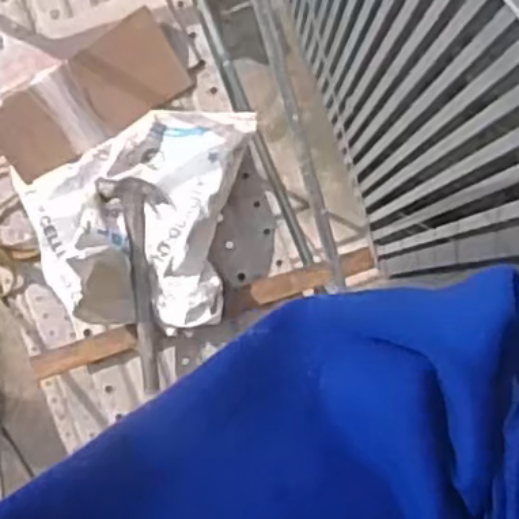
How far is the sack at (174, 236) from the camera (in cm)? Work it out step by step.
Opposite edges: (11, 174), (238, 174)
True size ≈ 36.8 cm
Size in the image = 238 − 11 = 227 px
Focal length ≈ 840 px
Distance from the camera = focal length × true size / size in the image = 840 × 36.8 / 227 = 136.2 cm
